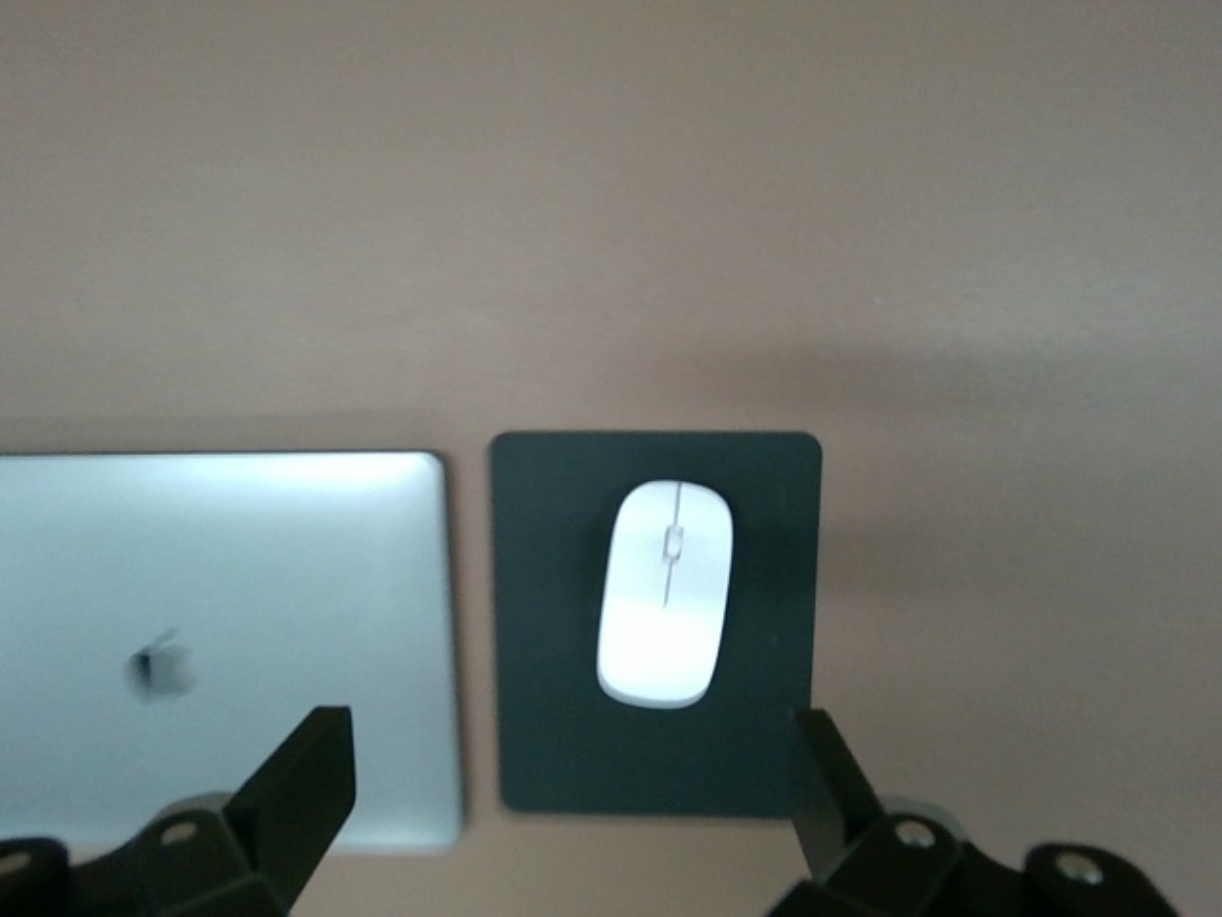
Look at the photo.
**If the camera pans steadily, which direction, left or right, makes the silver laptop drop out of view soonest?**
Right

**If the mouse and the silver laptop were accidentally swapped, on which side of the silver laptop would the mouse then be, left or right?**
Left

